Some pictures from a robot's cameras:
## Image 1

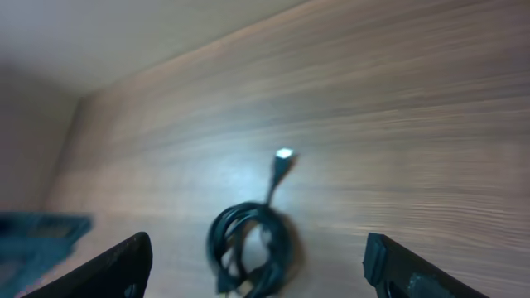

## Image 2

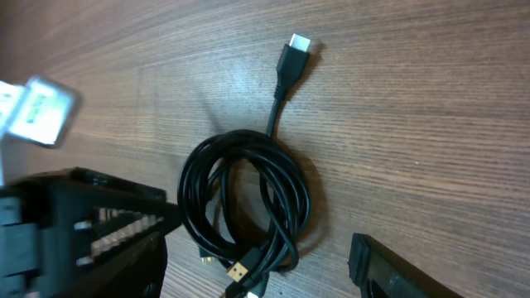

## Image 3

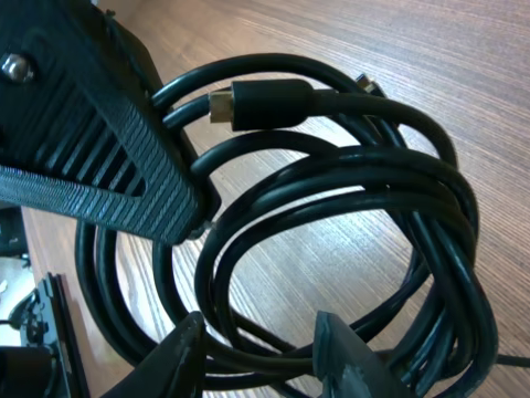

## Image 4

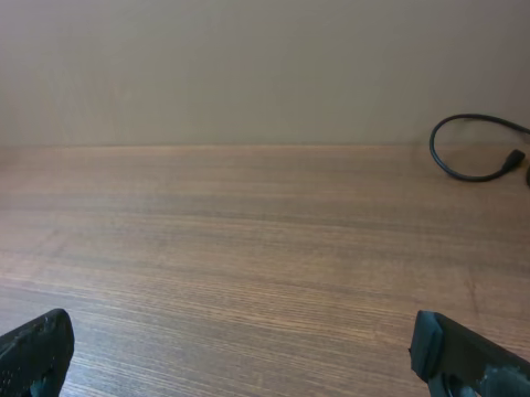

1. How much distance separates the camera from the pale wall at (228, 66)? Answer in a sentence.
In this image, the depth of the pale wall at (228, 66) is roughly 58.2 cm.
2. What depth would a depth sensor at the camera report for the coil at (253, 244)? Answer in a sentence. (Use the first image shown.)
Measured from the camera, the coil at (253, 244) is 37.4 cm away.
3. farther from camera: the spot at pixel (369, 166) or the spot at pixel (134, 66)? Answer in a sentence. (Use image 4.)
Measured from the camera, the farther of the spot at pixel (369, 166) and the spot at pixel (134, 66) is the spot at pixel (134, 66).
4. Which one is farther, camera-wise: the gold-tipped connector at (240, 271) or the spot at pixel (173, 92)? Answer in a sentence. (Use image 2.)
Comparing how far the gold-tipped connector at (240, 271) and the spot at pixel (173, 92) are from the camera, the farther is the spot at pixel (173, 92).
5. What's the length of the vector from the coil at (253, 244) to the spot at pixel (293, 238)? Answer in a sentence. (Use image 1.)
The real-world distance between the coil at (253, 244) and the spot at pixel (293, 238) is approximately 6.3 cm.
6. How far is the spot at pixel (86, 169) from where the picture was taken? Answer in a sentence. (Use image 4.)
The scene depth at the spot at pixel (86, 169) is 63.3 cm.
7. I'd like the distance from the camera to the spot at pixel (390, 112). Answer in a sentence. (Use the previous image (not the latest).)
The picture puts the spot at pixel (390, 112) at a depth of 10.2 cm.
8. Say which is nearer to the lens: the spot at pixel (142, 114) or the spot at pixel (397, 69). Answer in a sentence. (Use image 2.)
From the camera's viewpoint, the closer of the spot at pixel (142, 114) and the spot at pixel (397, 69) is the spot at pixel (397, 69).
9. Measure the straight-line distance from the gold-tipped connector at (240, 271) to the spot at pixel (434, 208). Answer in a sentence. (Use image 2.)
Between the gold-tipped connector at (240, 271) and the spot at pixel (434, 208), the distance is 14.0 cm.
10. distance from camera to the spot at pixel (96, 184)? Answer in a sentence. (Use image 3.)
The camera sees the spot at pixel (96, 184) at a depth of 9.5 cm.
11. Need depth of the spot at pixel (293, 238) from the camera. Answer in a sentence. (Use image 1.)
Relative to the camera, the spot at pixel (293, 238) sits at a depth of 34.4 cm.
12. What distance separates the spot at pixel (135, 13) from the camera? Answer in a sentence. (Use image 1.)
The range from the camera to the spot at pixel (135, 13) is 54.0 cm.
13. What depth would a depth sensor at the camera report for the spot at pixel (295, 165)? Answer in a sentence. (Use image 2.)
The estimated depth of the spot at pixel (295, 165) from the camera is 20.5 cm.
